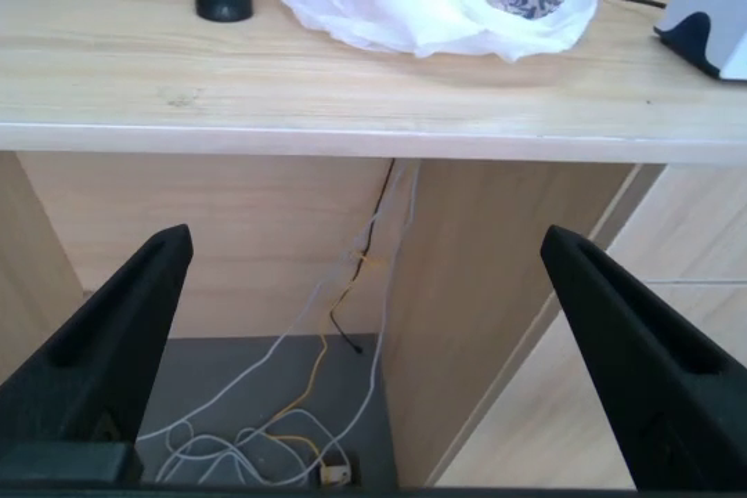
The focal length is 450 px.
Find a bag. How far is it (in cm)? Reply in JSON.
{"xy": [511, 28], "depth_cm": 32.9}
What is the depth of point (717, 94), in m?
0.346
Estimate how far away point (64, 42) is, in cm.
34.9
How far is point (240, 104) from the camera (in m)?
0.302
